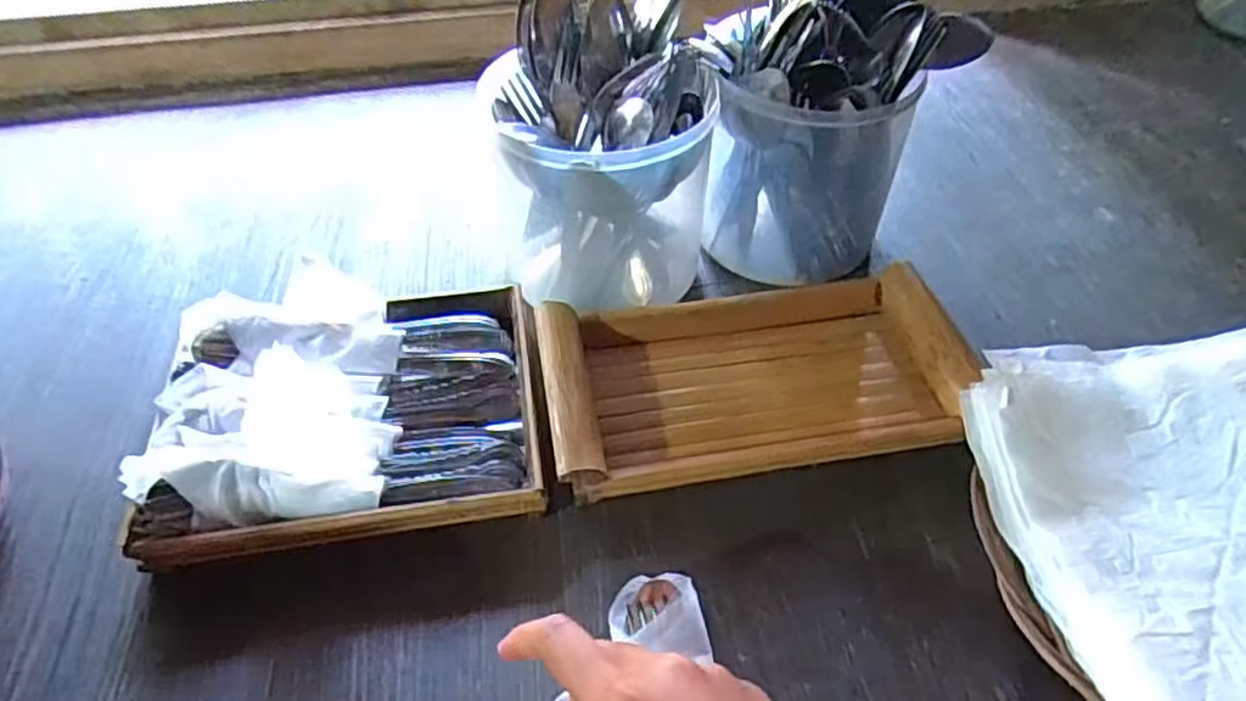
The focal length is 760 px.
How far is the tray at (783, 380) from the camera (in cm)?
45.4
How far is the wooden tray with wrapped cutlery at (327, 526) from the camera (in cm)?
42.6
